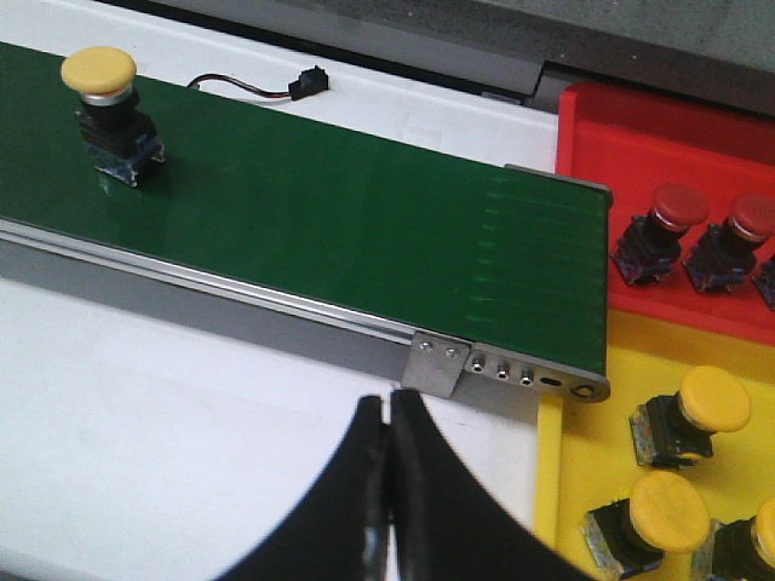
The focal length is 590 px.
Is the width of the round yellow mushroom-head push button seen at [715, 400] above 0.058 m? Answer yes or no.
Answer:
No.
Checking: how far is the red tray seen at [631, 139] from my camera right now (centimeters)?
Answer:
Approx. 56.0 cm.
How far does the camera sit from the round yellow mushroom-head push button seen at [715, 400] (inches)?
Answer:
Approx. 12.8 in.
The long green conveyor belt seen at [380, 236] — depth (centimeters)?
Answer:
Approx. 38.0 cm.
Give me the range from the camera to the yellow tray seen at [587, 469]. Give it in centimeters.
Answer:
Approx. 37.4 cm.
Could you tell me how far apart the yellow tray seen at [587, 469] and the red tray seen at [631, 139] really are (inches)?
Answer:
Approx. 12.9 in.
